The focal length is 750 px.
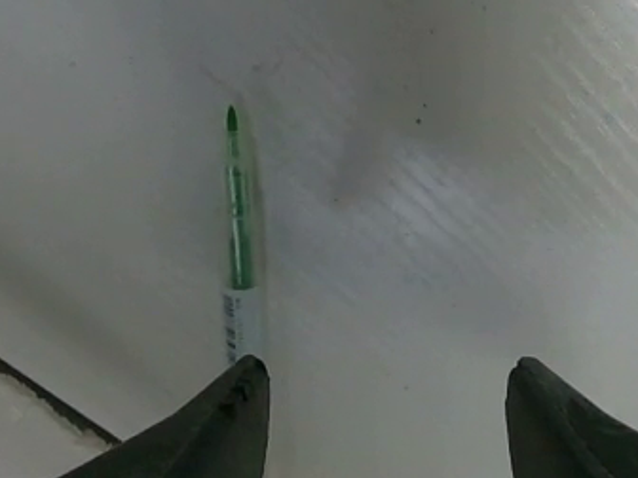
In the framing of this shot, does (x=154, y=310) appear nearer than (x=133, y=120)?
No

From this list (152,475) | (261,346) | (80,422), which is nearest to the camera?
(152,475)

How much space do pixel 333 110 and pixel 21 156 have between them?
0.080 metres

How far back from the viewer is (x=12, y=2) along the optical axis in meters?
0.173

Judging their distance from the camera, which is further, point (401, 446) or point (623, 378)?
point (401, 446)

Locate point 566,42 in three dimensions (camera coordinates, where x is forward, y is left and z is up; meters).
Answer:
(0.150, -0.051, 0.041)

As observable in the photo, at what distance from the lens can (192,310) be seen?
20.4 cm

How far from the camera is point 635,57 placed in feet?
0.488

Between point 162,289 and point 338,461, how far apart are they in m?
0.073

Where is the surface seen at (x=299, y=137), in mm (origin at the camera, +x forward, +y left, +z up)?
(174, 4, 23)

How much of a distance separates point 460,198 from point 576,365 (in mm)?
56

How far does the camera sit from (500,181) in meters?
0.168

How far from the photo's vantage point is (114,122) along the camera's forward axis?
182 mm

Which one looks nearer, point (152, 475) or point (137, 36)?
point (152, 475)

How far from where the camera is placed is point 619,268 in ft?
0.564

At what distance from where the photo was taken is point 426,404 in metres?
0.204

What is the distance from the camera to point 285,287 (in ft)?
0.637

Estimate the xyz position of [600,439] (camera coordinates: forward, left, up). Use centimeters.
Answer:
(9.3, -3.7, -2.6)

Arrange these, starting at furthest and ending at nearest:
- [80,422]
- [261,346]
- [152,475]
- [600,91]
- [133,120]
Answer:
[80,422] → [261,346] → [133,120] → [600,91] → [152,475]

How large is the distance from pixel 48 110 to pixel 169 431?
107mm

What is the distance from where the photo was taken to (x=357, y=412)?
0.688 feet

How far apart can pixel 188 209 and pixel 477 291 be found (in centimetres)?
7.4
